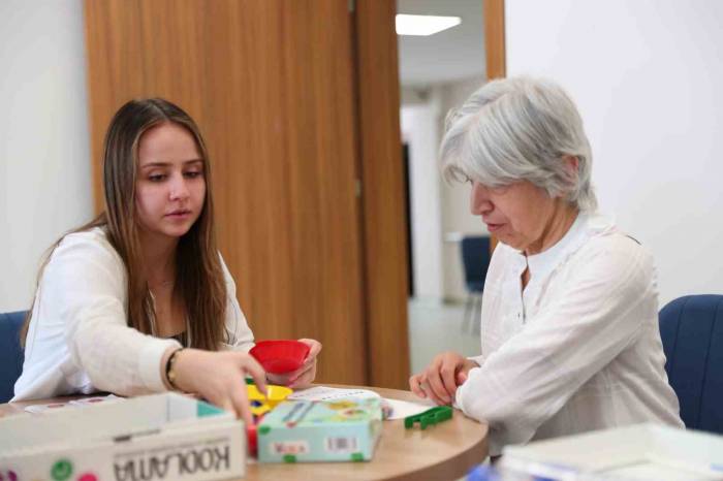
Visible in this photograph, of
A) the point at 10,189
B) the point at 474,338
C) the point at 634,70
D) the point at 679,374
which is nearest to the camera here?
the point at 679,374

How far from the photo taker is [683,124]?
239 cm

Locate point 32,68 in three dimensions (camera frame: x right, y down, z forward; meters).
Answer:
(-1.22, -0.64, 3.22)

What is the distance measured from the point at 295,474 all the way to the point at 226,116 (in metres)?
2.54

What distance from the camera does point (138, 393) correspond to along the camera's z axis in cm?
146

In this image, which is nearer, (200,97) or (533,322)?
(533,322)

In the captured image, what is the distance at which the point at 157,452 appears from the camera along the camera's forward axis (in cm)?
109

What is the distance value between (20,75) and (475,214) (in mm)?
2144

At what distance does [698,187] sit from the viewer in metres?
2.36

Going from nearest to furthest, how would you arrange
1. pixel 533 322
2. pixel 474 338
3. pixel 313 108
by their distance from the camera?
pixel 533 322
pixel 313 108
pixel 474 338

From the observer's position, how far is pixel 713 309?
1.94m

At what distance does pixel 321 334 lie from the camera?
386cm

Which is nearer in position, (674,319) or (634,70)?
(674,319)

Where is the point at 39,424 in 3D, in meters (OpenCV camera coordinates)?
(-0.44, 0.25, 1.20)

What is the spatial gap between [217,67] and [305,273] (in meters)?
0.95

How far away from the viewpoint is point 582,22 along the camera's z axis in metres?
2.67

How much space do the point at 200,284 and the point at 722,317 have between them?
3.98ft

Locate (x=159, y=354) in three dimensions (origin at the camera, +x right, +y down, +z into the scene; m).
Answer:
(-0.32, 0.18, 1.39)

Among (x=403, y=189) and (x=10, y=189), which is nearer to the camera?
(x=10, y=189)

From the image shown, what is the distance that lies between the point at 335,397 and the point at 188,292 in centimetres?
60

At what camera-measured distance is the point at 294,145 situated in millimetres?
3746

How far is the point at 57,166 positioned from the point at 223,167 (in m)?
0.64

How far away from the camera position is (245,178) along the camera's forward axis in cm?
360
